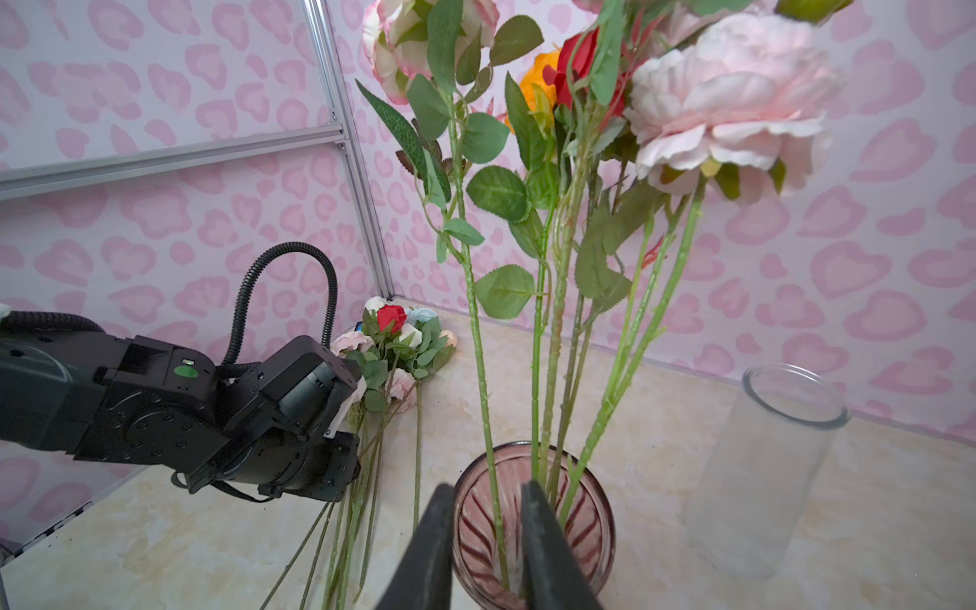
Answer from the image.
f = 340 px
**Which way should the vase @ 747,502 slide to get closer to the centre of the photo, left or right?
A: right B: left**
B

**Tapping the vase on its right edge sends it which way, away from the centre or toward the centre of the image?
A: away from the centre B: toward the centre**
B

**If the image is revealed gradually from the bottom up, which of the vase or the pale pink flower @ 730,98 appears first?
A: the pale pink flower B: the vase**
B

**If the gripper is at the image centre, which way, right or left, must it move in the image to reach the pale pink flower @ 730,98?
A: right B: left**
A

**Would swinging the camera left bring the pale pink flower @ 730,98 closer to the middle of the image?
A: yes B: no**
B

